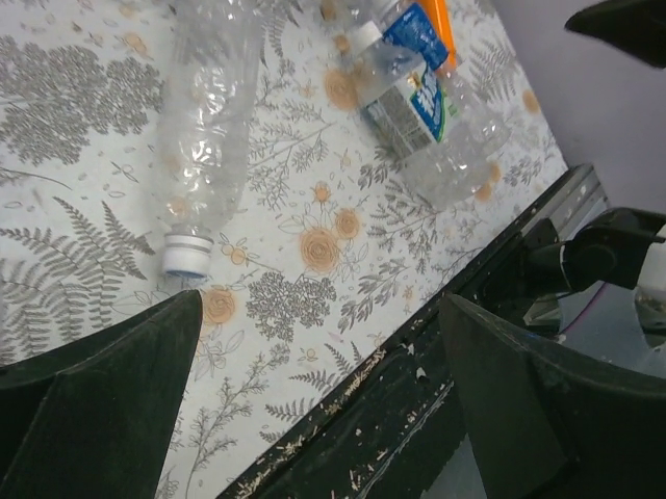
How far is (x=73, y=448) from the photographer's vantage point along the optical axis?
0.075m

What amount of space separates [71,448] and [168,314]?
0.049 metres

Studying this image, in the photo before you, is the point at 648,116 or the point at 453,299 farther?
the point at 648,116

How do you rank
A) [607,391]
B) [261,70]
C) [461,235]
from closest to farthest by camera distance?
[607,391], [261,70], [461,235]

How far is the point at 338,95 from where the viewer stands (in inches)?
16.25

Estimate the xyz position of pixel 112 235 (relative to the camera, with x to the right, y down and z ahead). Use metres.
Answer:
(-0.146, -0.012, 0.280)

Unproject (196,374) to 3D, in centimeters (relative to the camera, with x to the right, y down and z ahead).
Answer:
(-9.3, 8.8, 29.4)

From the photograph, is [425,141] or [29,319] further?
[425,141]

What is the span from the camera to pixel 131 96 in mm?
302

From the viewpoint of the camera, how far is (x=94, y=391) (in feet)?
0.267

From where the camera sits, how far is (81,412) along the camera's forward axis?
0.254 feet

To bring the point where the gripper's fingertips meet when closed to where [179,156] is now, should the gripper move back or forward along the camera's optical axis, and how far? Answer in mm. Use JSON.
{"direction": "forward", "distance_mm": 136}

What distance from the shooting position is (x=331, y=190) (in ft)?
1.270

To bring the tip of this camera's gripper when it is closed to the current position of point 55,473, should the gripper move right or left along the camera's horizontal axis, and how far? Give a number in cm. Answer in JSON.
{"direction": "left", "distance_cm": 4.7}

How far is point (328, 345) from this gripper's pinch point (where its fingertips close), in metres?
0.216

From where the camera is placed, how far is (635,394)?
0.194 feet

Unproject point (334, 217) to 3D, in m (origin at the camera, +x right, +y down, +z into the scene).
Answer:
(0.009, -0.033, 0.383)

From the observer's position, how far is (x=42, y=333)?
24.9cm

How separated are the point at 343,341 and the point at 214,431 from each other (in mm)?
131

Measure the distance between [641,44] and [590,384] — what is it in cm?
30.0

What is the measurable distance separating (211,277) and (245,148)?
103 millimetres

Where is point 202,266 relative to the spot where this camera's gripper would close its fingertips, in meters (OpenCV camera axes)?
(-0.078, -0.009, 0.117)

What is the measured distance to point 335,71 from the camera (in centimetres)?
41.6

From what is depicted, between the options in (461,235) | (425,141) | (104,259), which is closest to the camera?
(104,259)

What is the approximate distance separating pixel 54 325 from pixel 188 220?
10.5 centimetres

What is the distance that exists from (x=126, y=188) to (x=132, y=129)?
0.151ft
